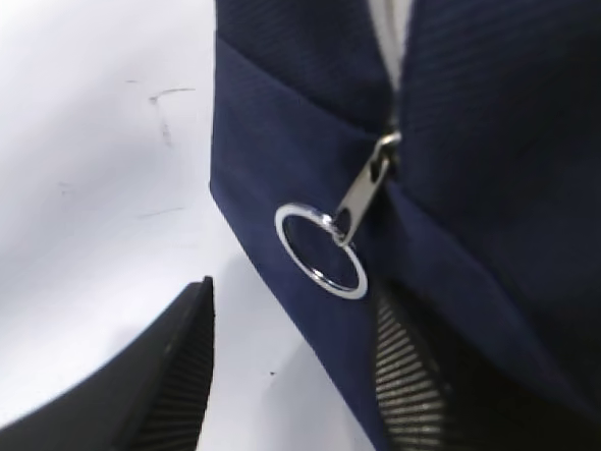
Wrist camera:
i need the depth for pixel (205,54)
(Unit: millimetres) 231 mm.
i need the depth for pixel (402,431)
(Unit: millimetres) 98 mm.
i need the depth for pixel (180,281)
(Unit: millimetres) 180 mm.
i need the depth for pixel (61,434)
(Unit: millimetres) 64 mm.
i need the depth for pixel (216,278)
(Unit: millimetres) 181 mm.
i need the depth for pixel (146,274)
(Unit: millimetres) 181 mm.
Please tell me the depth of pixel (410,419) as seen from the camera. (Unit: millimetres) 92 mm.
